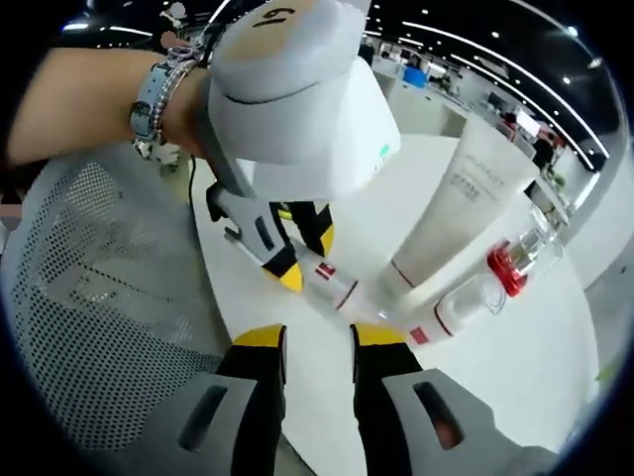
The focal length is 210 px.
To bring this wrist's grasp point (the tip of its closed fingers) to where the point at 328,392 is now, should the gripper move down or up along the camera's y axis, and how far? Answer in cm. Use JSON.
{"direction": "down", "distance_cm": 8.2}

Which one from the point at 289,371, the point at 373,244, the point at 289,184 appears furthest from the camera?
the point at 373,244

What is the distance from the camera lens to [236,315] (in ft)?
0.573

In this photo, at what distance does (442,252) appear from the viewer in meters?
0.148

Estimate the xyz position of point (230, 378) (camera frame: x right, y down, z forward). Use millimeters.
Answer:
(-30, 49, 54)

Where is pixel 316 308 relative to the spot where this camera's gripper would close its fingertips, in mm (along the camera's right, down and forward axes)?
(-13, 17, 66)

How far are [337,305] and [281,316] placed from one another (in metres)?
0.053

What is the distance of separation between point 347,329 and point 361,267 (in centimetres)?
7.5

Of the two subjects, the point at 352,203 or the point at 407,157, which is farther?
the point at 407,157

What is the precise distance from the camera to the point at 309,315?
18.8 cm

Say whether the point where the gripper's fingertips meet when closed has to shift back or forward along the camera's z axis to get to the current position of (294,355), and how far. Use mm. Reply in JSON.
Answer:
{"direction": "forward", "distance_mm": 34}

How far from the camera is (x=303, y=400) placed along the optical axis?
137 mm

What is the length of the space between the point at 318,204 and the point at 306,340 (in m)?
0.120

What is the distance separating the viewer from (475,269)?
0.387 feet

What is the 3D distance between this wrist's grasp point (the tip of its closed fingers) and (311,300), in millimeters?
73

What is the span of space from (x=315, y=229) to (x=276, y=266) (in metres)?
0.047

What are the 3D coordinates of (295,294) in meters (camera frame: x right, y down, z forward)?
(-0.023, 0.059, 0.200)

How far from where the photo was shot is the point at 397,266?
0.195 m

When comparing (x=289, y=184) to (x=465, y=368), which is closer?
(x=289, y=184)

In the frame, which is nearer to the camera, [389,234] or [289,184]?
[289,184]

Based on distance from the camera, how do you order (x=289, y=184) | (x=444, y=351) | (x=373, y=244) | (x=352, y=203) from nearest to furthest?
(x=289, y=184)
(x=444, y=351)
(x=373, y=244)
(x=352, y=203)

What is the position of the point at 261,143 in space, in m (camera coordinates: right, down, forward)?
(-0.018, -0.028, 0.058)

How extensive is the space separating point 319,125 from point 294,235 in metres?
0.196

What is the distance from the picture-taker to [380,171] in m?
0.369

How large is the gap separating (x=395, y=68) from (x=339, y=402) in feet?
11.507

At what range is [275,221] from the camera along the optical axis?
0.446 ft

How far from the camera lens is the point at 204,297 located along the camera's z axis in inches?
7.12
